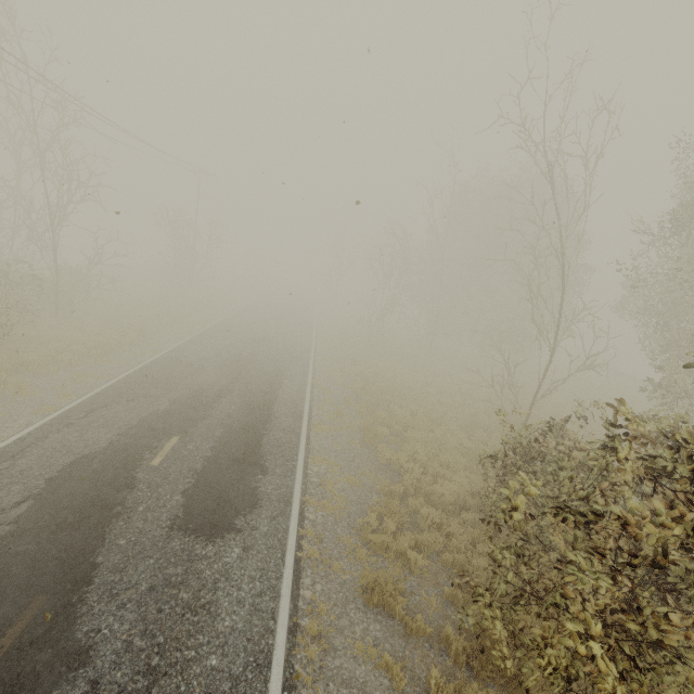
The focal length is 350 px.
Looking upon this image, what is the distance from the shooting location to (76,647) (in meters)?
4.71

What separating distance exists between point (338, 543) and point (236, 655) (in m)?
3.02

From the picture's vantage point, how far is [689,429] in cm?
372

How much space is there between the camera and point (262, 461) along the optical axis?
979cm

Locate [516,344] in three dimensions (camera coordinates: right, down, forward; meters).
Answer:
(12.91, -0.21, 26.41)

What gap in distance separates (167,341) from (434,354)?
2053cm

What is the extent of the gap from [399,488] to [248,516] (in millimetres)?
4092

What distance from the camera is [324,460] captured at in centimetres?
1073

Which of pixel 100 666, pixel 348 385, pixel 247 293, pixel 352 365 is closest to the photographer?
pixel 100 666

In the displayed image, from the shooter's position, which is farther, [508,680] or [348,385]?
[348,385]

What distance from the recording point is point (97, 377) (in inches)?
519

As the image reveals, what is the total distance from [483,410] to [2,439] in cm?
1813

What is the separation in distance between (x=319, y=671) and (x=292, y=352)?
16818 millimetres

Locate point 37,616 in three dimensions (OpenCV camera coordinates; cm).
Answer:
(-444, 386, 497)

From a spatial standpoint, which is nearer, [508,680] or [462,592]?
[508,680]

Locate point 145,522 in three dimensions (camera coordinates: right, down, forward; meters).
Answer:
(-4.02, 3.50, 6.93)

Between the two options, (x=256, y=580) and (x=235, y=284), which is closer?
(x=256, y=580)

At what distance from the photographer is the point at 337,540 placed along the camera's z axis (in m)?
7.81

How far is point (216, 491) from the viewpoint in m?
8.19

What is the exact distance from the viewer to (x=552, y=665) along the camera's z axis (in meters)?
3.92

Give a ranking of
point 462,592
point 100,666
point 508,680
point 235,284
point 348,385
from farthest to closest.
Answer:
point 235,284 → point 348,385 → point 462,592 → point 508,680 → point 100,666

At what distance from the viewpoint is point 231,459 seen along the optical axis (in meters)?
9.54

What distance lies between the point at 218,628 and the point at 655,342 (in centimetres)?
2517
